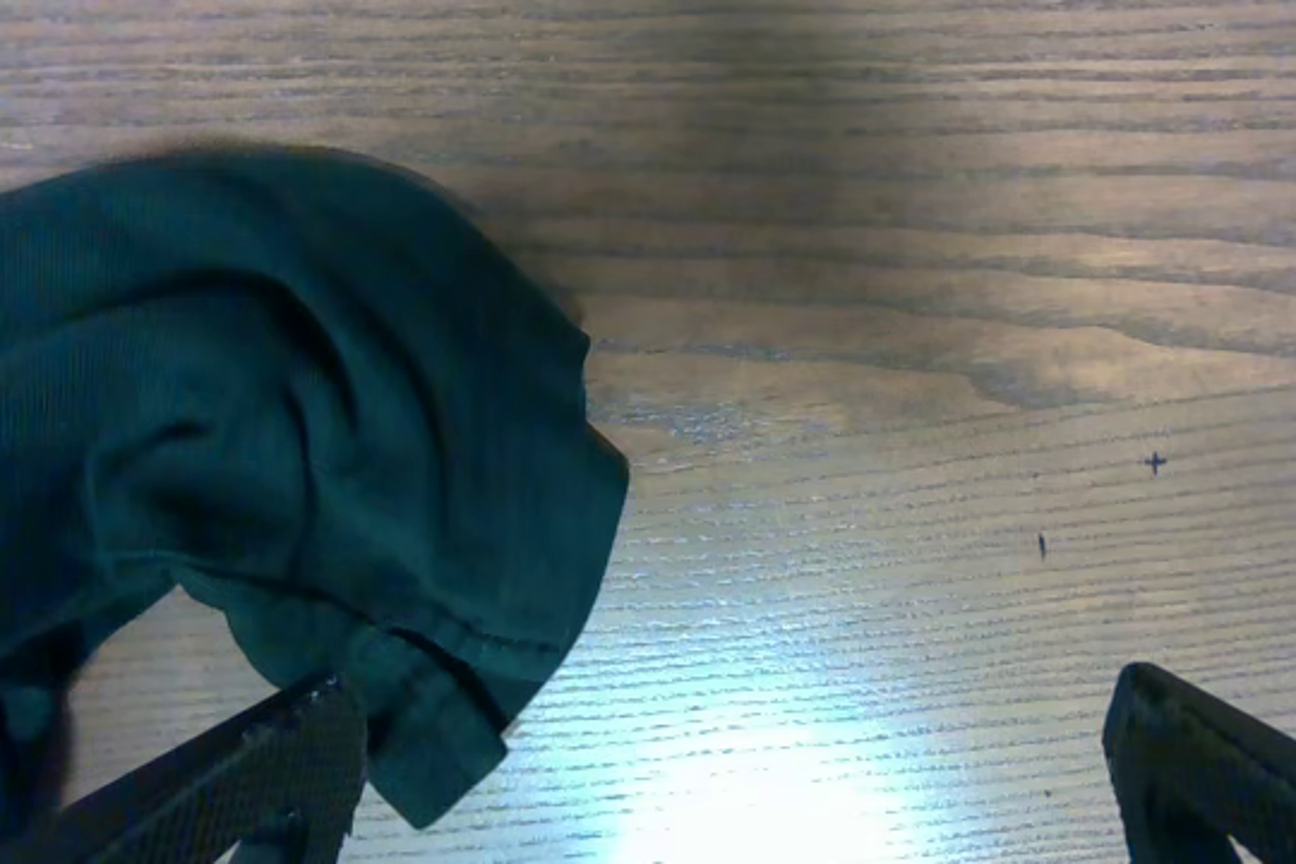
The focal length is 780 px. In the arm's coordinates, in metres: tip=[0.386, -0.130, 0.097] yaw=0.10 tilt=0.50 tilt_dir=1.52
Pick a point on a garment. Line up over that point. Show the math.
Garment: pixel (267, 392)
Going straight down, the gripper lands at: (680, 580)
Offset right in the image ~ -0.091 m
Offset up in the image ~ 0.044 m
Image right, in the arm's axes = (cos(yaw), sin(yaw)) = (cos(0.10), sin(0.10)) = (0.995, 0.100)
Image up, in the arm's axes = (-sin(yaw), cos(yaw)) = (-0.100, 0.995)
Move = offset right * image right + offset up * image up = -0.091 * (0.995, 0.100) + 0.044 * (-0.100, 0.995) = (-0.095, 0.035) m
Target = tip + move = (0.386, -0.130) + (-0.095, 0.035) = (0.291, -0.095) m
Distance to move = sqrt((-0.095)**2 + 0.035**2) = 0.101 m
Lined up to begin with (within 0.02 m)? 0.101 >= 0.02, so no
